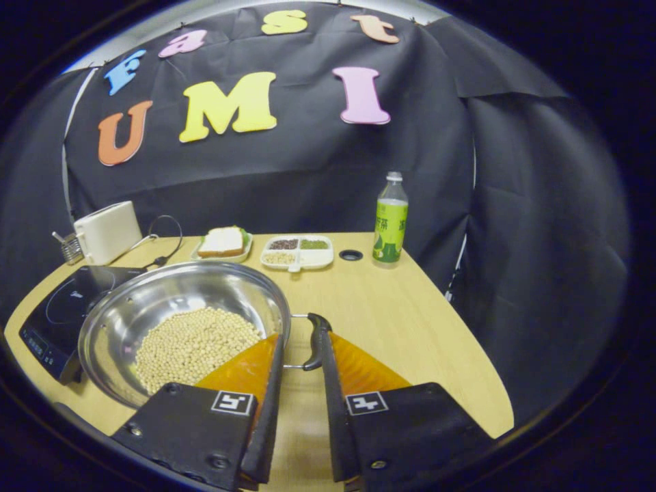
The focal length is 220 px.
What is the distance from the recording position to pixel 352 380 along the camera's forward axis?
0.084 meters

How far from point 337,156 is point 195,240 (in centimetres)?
54.7

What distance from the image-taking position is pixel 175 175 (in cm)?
60.4

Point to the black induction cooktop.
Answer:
(58, 311)

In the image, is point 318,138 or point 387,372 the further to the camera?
point 318,138

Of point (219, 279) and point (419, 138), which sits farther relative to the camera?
point (419, 138)

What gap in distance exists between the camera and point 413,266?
0.455 m

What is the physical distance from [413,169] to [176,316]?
82.4cm

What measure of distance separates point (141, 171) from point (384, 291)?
3.010 feet

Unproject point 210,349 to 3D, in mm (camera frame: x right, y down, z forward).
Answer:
(-138, 143, 210)

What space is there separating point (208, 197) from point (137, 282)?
1.637 feet

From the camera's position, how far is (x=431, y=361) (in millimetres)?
219

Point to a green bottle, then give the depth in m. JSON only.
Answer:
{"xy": [390, 222], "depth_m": 0.416}

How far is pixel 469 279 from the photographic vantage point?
0.762 meters

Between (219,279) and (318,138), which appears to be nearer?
(219,279)

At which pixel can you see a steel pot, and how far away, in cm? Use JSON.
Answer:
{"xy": [184, 307], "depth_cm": 26.8}

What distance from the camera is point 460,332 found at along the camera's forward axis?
10.25 inches

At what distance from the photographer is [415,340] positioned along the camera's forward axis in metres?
0.258

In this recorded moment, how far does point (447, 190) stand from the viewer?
29.14 inches

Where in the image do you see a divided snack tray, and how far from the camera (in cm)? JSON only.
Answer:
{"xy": [296, 251], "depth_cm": 49.9}

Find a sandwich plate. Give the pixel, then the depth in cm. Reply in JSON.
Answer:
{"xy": [221, 242], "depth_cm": 48.3}

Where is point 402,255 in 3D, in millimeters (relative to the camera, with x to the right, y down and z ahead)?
(181, 24, 512)
